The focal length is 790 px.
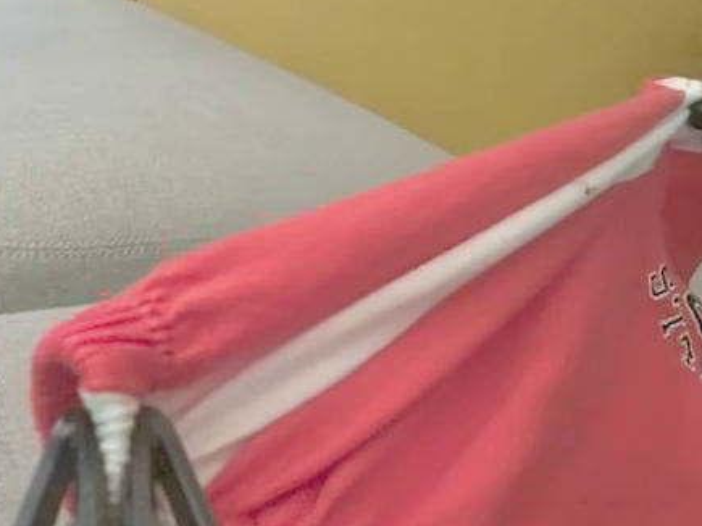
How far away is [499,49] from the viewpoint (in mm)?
871

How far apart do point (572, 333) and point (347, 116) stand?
2.252ft

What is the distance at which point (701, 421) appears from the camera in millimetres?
252

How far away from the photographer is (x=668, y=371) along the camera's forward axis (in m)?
0.25

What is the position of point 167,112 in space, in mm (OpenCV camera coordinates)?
(-158, -133, 695)

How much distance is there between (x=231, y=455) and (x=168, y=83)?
0.72 meters

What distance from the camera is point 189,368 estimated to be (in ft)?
0.38

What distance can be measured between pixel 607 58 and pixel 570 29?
4.8cm

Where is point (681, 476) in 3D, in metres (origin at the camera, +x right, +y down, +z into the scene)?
(0.083, 0.056, 0.230)

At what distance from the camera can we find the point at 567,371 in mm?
193

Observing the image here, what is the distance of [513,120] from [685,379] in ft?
2.03

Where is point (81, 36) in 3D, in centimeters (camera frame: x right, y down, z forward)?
(-31.5, -27.4, 93.3)

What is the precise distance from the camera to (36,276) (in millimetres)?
486

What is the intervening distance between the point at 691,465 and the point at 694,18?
0.59m

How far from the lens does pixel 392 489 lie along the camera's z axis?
147 mm

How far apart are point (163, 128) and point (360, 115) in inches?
10.86

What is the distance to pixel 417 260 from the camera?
0.17 meters

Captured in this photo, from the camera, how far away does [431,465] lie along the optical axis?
154 mm
